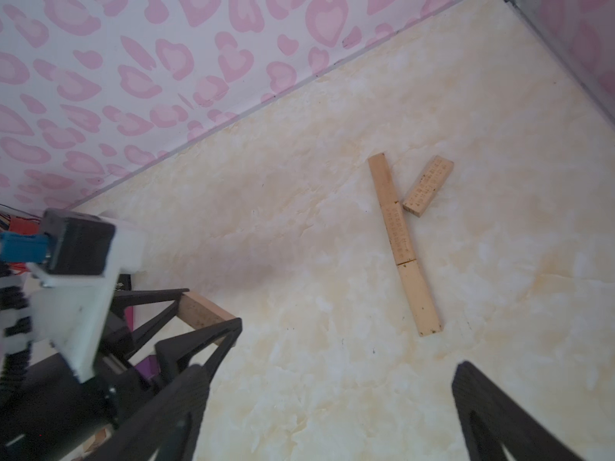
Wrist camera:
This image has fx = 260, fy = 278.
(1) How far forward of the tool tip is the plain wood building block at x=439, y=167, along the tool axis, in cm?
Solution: 26.6 centimetres
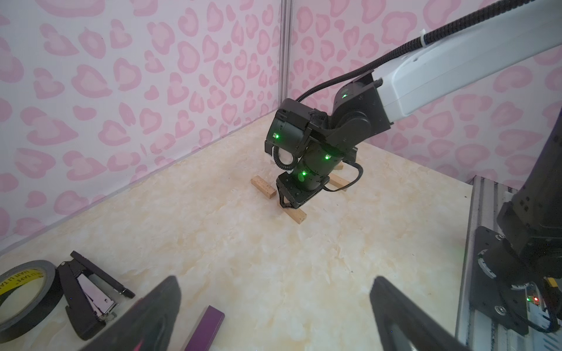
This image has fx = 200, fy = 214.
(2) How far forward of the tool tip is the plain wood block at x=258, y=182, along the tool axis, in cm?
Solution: 40.2 centimetres
